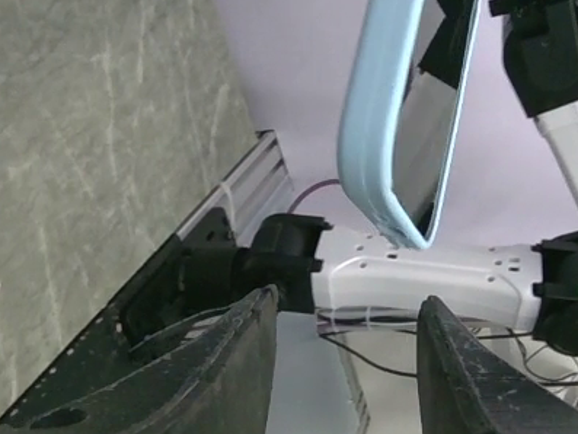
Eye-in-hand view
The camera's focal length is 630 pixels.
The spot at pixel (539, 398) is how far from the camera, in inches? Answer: 3.2 inches
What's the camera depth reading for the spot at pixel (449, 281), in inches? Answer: 19.6 inches
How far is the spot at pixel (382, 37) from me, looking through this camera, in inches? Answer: 5.3 inches
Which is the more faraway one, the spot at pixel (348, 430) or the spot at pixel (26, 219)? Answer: the spot at pixel (348, 430)
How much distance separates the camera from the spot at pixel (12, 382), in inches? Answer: 17.6 inches
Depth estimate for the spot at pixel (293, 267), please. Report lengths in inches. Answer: 21.4 inches
